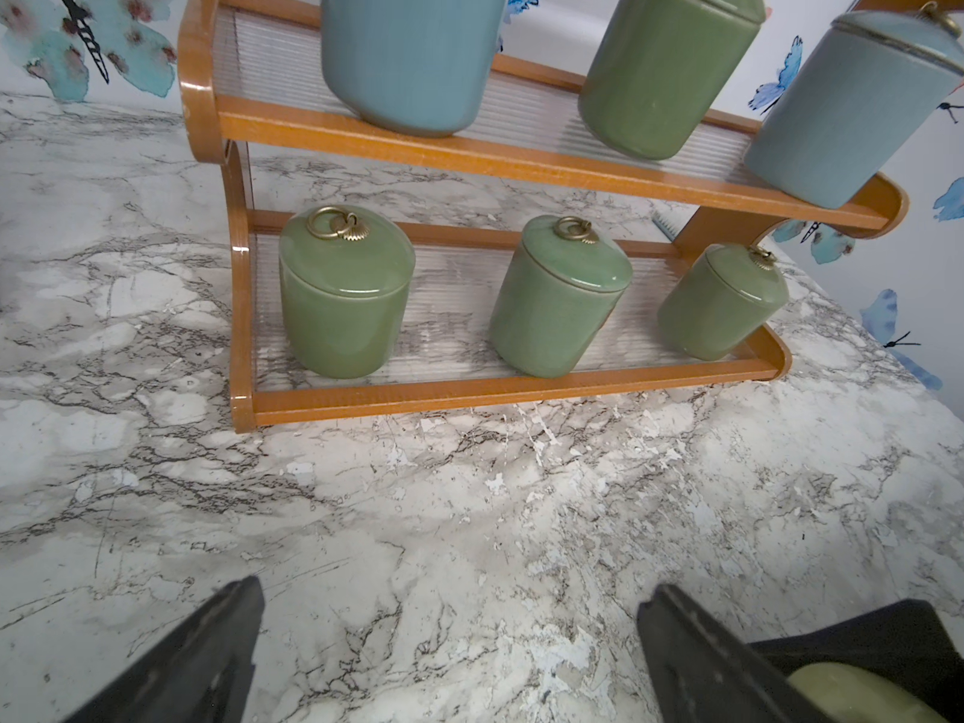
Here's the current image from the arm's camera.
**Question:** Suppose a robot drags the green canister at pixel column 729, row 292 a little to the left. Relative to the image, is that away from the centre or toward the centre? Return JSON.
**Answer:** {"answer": "toward the centre"}

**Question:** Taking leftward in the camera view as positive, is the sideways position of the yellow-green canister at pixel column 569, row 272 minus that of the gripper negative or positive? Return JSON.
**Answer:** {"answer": "negative"}

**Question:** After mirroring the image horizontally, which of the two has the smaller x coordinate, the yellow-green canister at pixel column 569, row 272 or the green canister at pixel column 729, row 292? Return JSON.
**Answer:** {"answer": "the green canister"}

